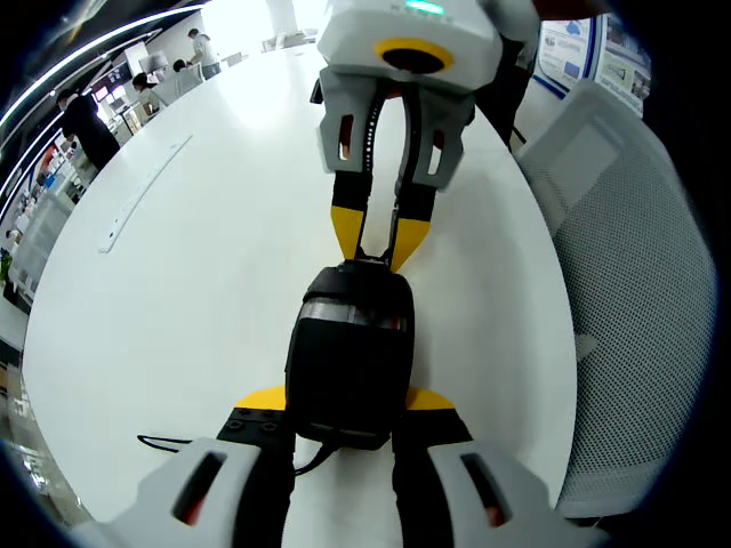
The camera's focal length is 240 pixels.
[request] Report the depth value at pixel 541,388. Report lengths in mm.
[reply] In this image, the depth of pixel 541,388 is roughly 127 mm.
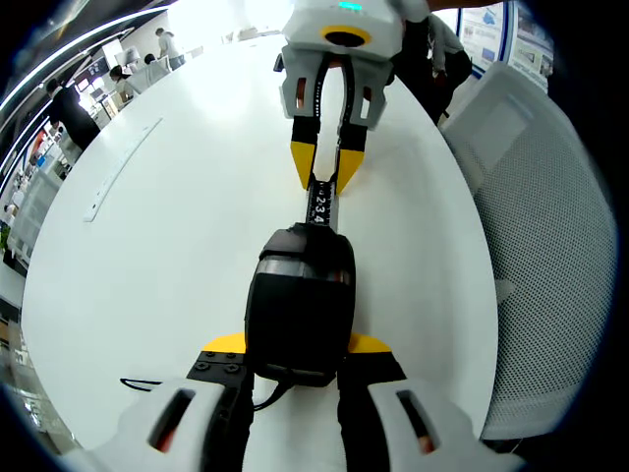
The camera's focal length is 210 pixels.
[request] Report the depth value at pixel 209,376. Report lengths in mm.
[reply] In this image, the depth of pixel 209,376 is roughly 64 mm.
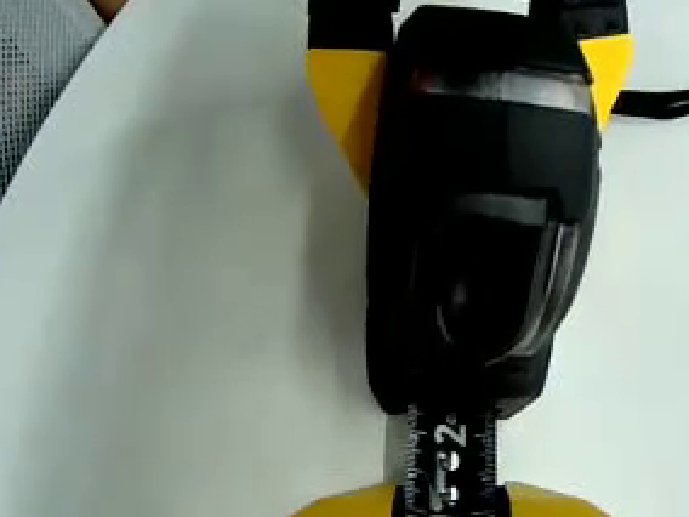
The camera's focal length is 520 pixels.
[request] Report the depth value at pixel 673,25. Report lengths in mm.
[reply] In this image, the depth of pixel 673,25 is roughly 233 mm.
